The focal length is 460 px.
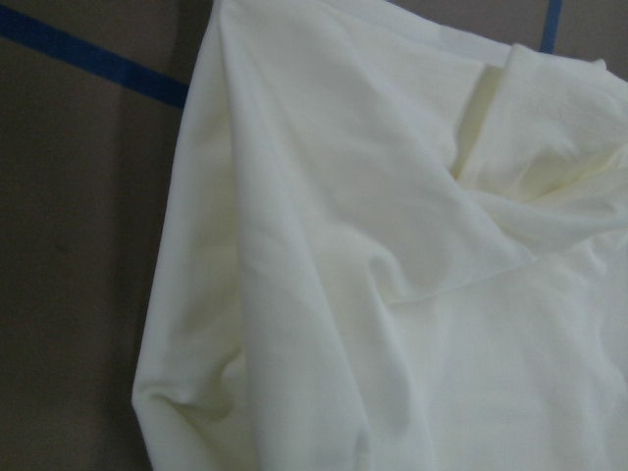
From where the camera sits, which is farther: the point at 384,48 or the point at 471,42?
the point at 471,42

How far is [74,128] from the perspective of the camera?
0.158 m

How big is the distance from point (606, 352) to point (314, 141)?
21.0 cm

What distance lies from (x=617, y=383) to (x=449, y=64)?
0.668 feet

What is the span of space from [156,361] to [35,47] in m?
0.115

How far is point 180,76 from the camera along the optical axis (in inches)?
6.78

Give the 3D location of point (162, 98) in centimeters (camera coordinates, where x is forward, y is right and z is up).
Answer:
(17.0, -5.6, 5.2)

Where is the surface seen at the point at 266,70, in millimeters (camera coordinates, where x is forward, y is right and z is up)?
(175, -18, 64)

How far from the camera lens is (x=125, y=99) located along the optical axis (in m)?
0.165

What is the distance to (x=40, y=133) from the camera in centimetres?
15.4

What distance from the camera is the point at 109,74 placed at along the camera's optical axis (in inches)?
6.41

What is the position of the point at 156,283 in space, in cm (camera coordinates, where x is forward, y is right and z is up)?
(16.2, -5.6, -1.6)

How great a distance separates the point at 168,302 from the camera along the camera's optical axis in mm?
163

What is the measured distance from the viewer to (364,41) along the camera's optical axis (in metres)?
0.195

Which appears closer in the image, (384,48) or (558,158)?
(384,48)

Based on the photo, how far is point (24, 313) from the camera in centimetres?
15.1

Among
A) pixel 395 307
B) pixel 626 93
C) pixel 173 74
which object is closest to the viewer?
pixel 173 74

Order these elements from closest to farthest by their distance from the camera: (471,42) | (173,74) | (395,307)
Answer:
1. (173,74)
2. (395,307)
3. (471,42)

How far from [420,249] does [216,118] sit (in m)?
0.099

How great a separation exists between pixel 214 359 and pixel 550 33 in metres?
0.252

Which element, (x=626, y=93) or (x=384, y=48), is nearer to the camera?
(x=384, y=48)

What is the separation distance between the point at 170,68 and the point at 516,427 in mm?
233

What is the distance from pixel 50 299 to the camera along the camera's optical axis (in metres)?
0.154
